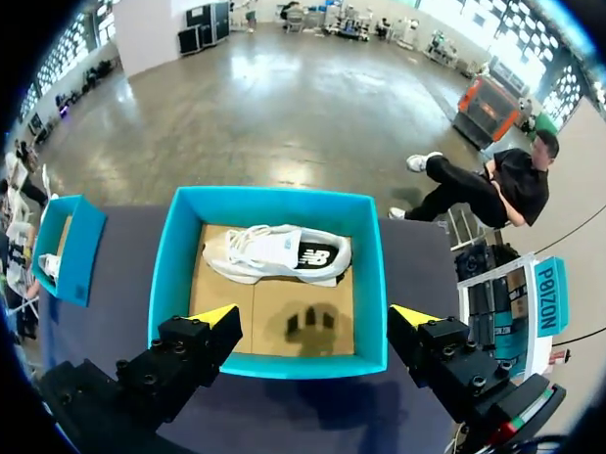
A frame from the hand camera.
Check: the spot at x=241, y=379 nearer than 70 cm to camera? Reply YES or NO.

YES

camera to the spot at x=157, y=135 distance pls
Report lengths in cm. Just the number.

171.2

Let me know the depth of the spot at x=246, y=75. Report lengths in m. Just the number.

2.348

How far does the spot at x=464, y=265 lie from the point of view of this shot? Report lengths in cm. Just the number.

119.0

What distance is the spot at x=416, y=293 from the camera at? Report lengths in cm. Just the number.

42.9

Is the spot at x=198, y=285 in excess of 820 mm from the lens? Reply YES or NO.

NO

